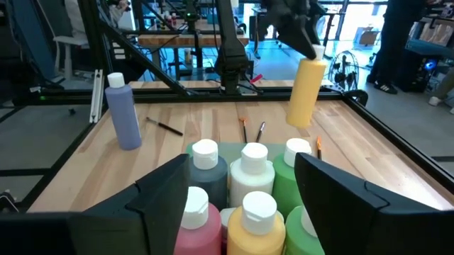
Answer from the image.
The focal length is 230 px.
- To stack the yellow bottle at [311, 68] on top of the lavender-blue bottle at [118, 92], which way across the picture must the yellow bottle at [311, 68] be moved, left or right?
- Left
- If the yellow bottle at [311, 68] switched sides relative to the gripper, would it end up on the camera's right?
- No
